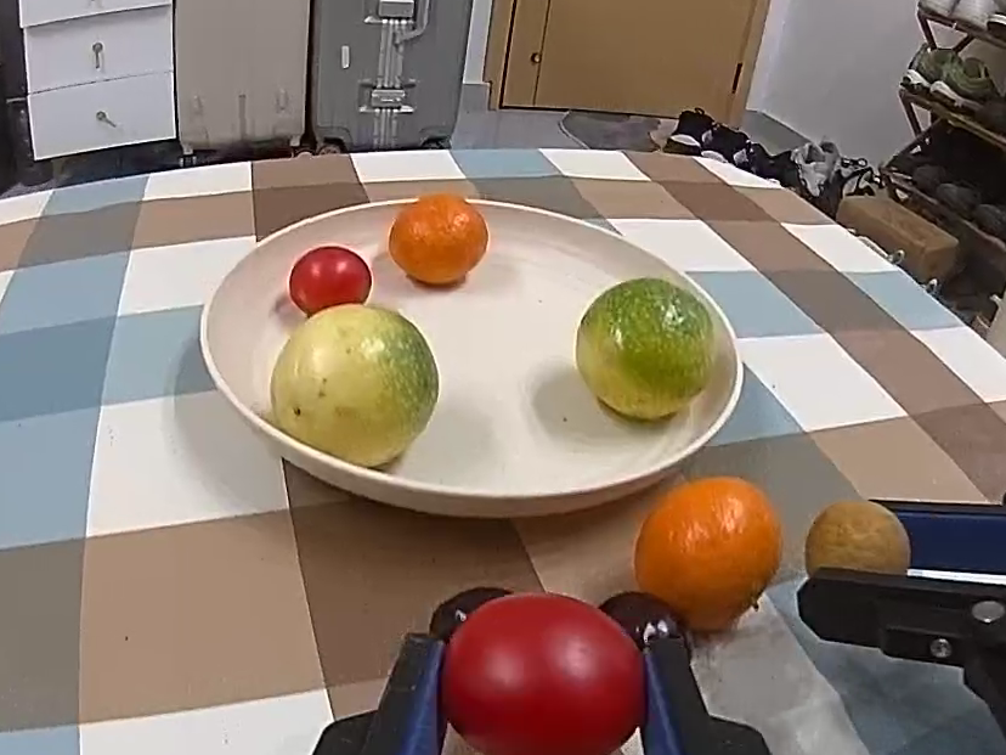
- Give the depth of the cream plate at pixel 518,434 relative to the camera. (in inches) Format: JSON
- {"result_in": 11.0}
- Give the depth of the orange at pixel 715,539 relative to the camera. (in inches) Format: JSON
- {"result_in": 7.9}
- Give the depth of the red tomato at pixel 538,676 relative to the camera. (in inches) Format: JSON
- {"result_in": 4.3}
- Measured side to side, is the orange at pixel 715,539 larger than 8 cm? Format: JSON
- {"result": false}
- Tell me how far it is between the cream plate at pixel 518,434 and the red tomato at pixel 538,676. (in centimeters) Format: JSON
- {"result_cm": 17.6}
